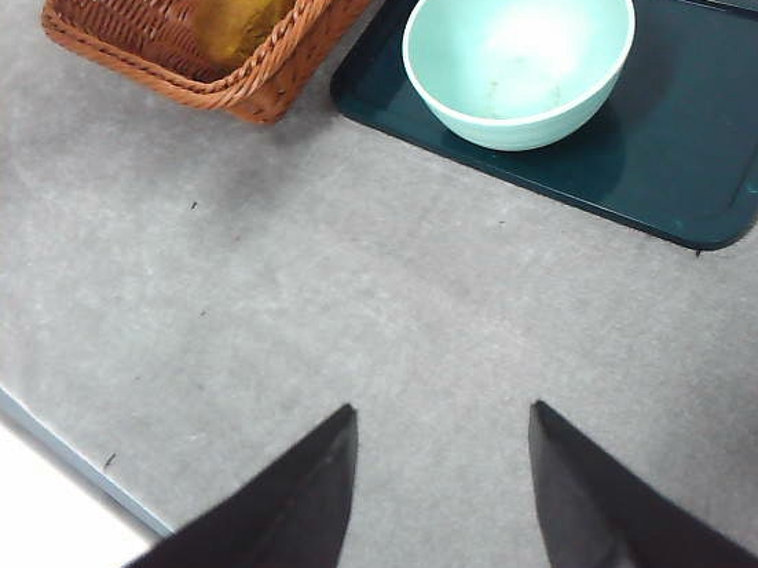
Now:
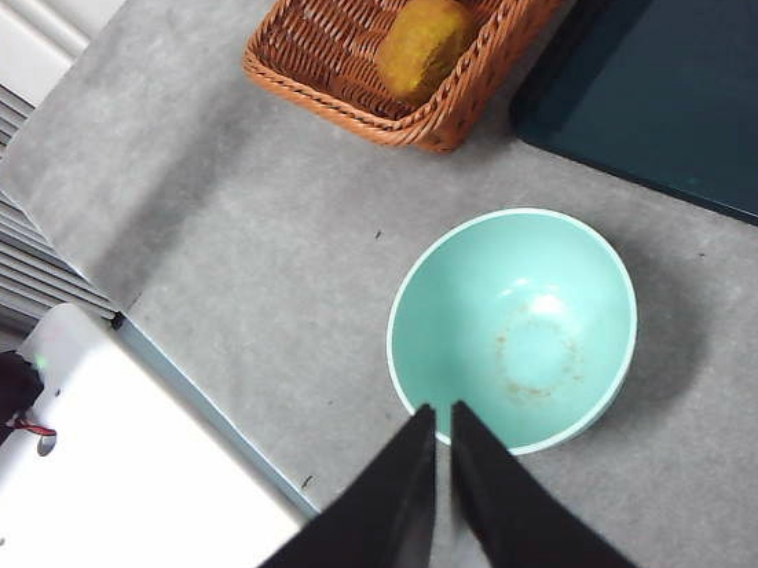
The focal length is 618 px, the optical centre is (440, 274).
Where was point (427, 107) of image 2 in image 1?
[241, 71]
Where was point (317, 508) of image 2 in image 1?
[120, 486]
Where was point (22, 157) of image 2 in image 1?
out of view
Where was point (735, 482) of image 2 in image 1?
[524, 420]
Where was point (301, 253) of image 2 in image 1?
[108, 225]
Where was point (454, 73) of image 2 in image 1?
[269, 40]
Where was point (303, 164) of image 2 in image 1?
[111, 132]
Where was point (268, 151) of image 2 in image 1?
[72, 118]
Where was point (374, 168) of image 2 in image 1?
[191, 138]
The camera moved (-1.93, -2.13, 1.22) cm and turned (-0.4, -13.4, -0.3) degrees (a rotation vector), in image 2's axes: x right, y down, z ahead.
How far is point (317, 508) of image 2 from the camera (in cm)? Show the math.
Same point in image 1: (120, 486)
Lens distortion: small
Corrected for the turn = (120, 486) rotated by (0.4, 13.4, 0.3) degrees = (286, 462)
Disparity in y = 462 - 508 = -46 px
Pixels from centre = 462 - 274 = 188 px
Depth = (focal length * move down - pixels from centre * move ahead) / disparity = (618 * (-2.13) - 188 * 1.22) / (-46) = (-1316.34 - 229.36) / (-46) = -1545.7 / (-46) = 33.6 cm
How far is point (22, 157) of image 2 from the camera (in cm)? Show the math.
Same point in image 1: out of view, so can't triangulate
Estimated depth ~ 64.5 cm
